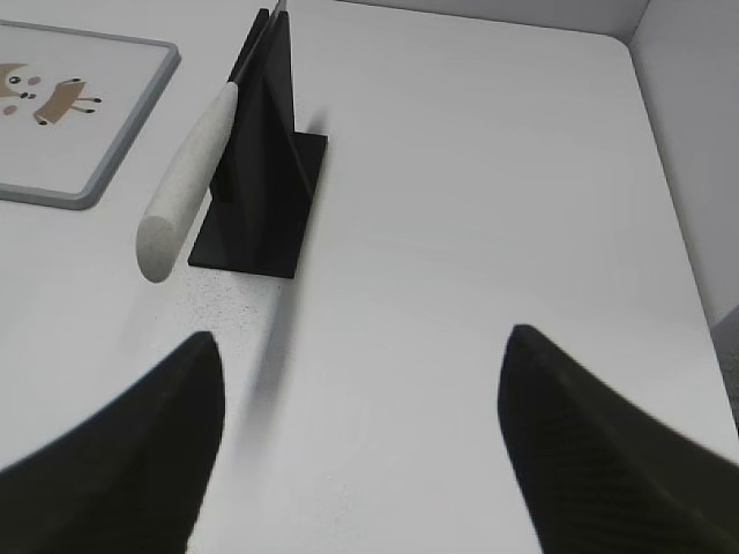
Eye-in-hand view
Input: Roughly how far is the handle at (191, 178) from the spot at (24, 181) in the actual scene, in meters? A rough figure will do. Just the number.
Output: 0.25
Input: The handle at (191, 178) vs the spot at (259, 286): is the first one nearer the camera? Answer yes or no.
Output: Yes
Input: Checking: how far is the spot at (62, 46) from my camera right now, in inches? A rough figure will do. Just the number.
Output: 22
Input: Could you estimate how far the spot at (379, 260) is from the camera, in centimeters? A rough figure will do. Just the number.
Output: 44
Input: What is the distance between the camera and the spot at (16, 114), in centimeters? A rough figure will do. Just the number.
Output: 50
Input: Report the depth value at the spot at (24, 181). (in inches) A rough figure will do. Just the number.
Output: 18
